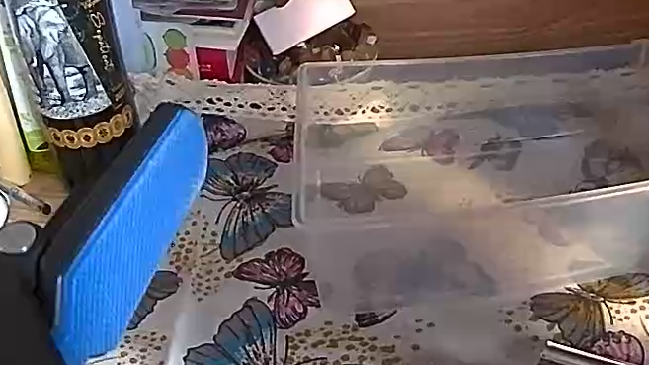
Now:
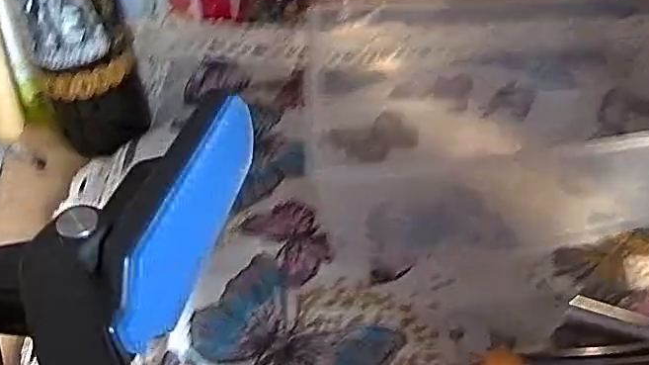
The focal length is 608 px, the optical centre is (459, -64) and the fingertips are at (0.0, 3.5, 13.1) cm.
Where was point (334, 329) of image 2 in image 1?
out of view
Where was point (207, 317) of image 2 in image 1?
[201, 355]
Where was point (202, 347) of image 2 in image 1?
out of view
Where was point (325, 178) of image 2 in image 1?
[315, 228]
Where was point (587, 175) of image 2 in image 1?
[566, 225]
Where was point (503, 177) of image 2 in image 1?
[485, 227]
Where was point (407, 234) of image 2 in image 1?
[392, 281]
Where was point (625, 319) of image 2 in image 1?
[600, 359]
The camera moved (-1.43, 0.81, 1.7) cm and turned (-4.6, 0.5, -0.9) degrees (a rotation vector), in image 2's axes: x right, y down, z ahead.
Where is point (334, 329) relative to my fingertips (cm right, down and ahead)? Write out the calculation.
Match in image 1: out of view, so can't triangulate
Estimated depth ~ 22.7 cm
Right of the camera ~ -5.6 cm
Down from the camera ~ 17.6 cm
Offset = (right, down, depth) - fingertips = (-5.6, 17.6, 22.7) - (0.0, 3.5, 13.1) = (-5.6, 14.1, 9.6) cm
Would closing now pinch that exact spot? no
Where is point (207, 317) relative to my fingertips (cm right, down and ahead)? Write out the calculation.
Match in image 1: (201, 355)
Lens distortion: too large to triangulate
Estimated depth ~ 22.0 cm
Right of the camera ~ -11.5 cm
Down from the camera ~ 17.3 cm
Offset = (right, down, depth) - fingertips = (-11.5, 17.3, 22.0) - (0.0, 3.5, 13.1) = (-11.5, 13.8, 8.9) cm
Would closing now pinch that exact spot? no
